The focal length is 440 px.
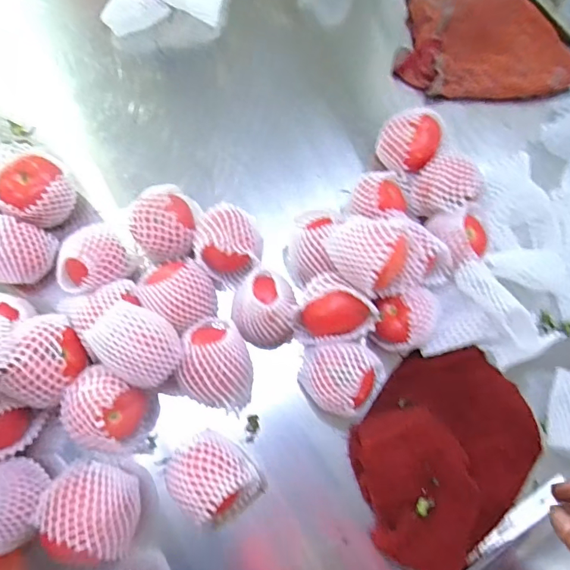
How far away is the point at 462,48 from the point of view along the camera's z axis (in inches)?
25.77

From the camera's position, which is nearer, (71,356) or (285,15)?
(71,356)

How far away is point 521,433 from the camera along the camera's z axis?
46.4 cm

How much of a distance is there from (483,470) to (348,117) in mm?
469

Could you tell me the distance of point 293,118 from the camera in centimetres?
60.7

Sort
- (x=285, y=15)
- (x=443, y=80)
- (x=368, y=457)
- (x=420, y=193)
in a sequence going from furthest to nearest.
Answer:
(x=285, y=15) > (x=443, y=80) > (x=420, y=193) > (x=368, y=457)

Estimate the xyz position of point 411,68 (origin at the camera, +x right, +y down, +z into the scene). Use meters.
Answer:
(0.176, -0.302, 0.613)

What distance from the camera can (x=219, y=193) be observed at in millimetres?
568

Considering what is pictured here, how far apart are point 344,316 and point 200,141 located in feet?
1.027

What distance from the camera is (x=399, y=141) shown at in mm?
530

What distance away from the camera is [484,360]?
49.2 cm

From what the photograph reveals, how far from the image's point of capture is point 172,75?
62.3cm

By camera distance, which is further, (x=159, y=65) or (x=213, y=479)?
(x=159, y=65)

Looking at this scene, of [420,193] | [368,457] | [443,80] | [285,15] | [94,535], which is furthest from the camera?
[285,15]

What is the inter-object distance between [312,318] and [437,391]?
0.173 meters

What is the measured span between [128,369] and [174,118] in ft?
1.171

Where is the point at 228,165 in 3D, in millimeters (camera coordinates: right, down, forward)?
(-75, -159, 581)

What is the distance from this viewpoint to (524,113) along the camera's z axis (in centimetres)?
60.3

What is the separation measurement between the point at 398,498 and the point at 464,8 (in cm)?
69.5

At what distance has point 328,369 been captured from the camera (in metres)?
0.448

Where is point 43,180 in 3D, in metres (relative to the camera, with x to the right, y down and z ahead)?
(-0.276, -0.119, 0.502)

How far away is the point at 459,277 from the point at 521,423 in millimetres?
168
